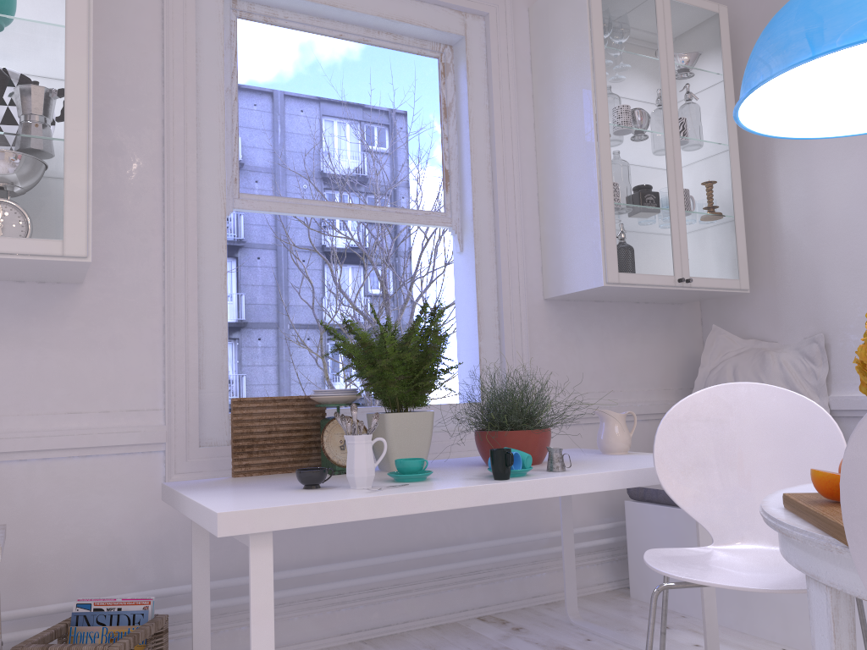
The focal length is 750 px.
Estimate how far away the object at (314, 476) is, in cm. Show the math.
Edge pixels: (296, 475), (333, 473)
True size ≈ 9.4 cm
Size in the image = √((333 - 296)² + (475 - 473)²) = 37 px
Depth = focal length × true size / size in the image = 750 × 9.4 / 37 = 190.5 cm
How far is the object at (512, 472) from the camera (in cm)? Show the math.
Edge pixels: (492, 473), (532, 468)
True size ≈ 10.8 cm
Size in the image = √((532 - 492)² + (473 - 468)²) = 40 px
Depth = focal length × true size / size in the image = 750 × 10.8 / 40 = 202.5 cm
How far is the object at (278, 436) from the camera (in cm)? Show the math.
Edge pixels: (231, 436), (320, 436)
True size ≈ 27.7 cm
Size in the image = 320 - 231 = 89 px
Depth = focal length × true size / size in the image = 750 × 27.7 / 89 = 233.4 cm
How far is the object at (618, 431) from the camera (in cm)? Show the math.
Edge pixels: (615, 412), (615, 454)
True size ≈ 14.4 cm
Size in the image = 454 - 412 = 42 px
Depth = focal length × true size / size in the image = 750 × 14.4 / 42 = 257.1 cm
